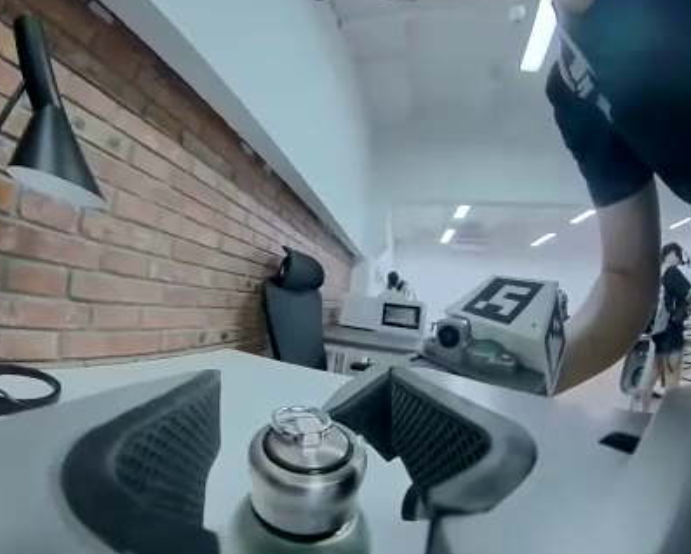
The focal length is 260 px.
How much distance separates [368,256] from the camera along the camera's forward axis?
278.8cm

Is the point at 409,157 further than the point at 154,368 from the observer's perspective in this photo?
Yes

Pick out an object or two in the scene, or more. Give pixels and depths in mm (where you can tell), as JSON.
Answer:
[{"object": "bottle", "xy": [300, 533]}, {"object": "silver screw lid", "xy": [303, 450], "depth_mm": 93}]

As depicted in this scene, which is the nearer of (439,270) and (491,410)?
(491,410)

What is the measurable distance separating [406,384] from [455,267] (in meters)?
4.217

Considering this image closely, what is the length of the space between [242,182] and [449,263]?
147.88 inches

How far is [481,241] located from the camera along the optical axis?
12.907 ft

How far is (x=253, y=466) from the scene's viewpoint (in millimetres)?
93

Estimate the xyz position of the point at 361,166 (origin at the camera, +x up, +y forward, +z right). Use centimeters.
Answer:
(80.4, 181.9, 12.8)

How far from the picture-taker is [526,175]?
8.432 ft

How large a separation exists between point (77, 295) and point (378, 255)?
8.882ft

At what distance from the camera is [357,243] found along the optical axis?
220.3 centimetres

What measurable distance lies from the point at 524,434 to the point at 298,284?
1.085 meters

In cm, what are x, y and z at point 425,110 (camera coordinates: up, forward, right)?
(189.1, 266.5, 98.1)

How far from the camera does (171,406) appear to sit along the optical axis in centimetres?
7.3

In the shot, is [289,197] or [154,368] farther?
[289,197]

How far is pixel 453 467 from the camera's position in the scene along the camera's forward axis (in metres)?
0.076

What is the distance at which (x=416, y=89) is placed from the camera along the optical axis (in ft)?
7.786
